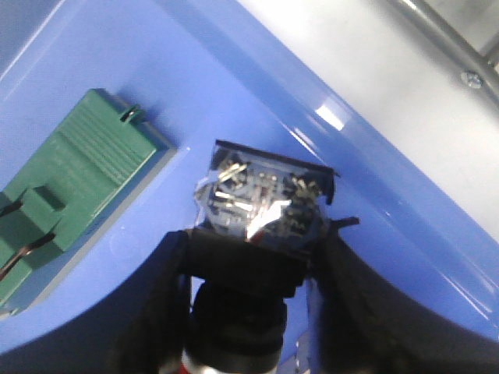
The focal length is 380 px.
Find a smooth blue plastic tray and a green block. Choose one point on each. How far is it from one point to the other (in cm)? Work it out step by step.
Smooth blue plastic tray: pixel (212, 77), depth ≈ 20.1 cm
Green block: pixel (96, 152), depth ≈ 18.0 cm
Offset across the image ≈ 6.6 cm
Depth offset = 20.1 − 18.0 = 2.1 cm
Total distance = √(offset across the image² + depth offset²) = √(6.6² + 2.1²) = 6.9 cm
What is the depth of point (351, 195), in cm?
19.6
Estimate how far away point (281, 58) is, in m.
0.171
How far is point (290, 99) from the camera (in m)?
0.175
